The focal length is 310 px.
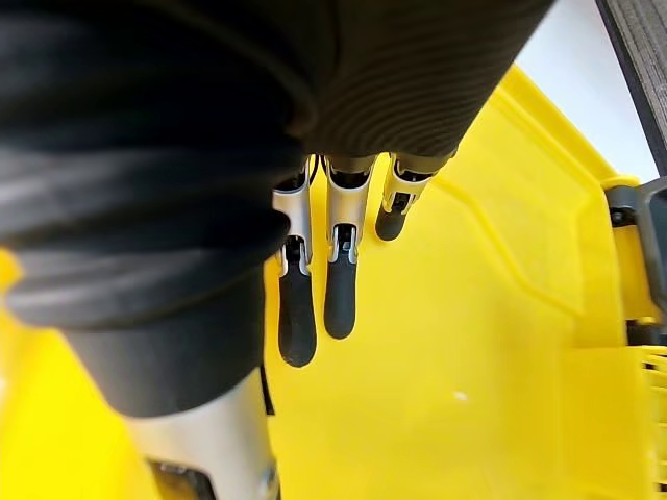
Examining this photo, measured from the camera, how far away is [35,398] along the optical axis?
11.3cm

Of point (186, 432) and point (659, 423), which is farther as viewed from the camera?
point (659, 423)

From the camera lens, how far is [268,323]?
0.481 ft

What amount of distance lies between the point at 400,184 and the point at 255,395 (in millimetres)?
98

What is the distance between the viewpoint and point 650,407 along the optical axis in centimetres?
21.5

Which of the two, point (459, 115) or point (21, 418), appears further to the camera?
point (21, 418)

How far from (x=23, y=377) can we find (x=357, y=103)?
5.66 inches

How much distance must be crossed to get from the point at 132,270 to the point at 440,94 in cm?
6.6

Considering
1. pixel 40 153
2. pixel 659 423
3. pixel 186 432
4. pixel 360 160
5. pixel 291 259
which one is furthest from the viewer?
pixel 659 423

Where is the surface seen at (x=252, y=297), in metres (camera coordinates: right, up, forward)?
(-0.014, -0.007, 0.062)

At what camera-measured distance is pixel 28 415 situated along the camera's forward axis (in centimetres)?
11.1

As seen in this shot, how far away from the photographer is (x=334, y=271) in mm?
150

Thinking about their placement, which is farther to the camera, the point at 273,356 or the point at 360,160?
the point at 273,356

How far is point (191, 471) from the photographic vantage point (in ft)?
0.202

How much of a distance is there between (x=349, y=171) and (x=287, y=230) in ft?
0.190

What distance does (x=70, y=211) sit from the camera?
43 millimetres

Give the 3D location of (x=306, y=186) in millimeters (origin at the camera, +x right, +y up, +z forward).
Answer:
(-7, 31, 129)

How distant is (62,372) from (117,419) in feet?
0.088

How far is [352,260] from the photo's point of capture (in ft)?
0.492

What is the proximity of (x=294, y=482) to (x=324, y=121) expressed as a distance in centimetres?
14.7

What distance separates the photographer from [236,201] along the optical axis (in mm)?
53

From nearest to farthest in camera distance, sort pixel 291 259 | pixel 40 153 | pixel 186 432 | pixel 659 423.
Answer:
pixel 40 153, pixel 186 432, pixel 291 259, pixel 659 423

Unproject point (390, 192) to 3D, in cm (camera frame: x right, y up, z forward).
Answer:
(3.0, 3.2, 14.1)
